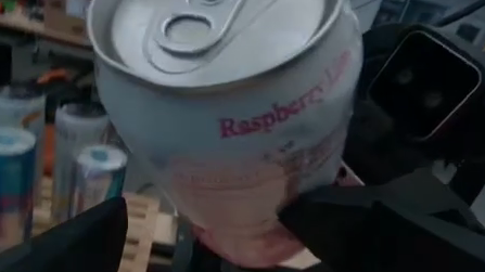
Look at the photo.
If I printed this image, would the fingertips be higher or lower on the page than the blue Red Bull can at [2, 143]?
Lower
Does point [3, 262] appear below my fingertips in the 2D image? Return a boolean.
True
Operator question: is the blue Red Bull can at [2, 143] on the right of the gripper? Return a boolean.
False
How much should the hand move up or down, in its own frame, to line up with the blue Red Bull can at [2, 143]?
4.6cm down
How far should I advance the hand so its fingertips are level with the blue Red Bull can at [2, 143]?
22.2cm
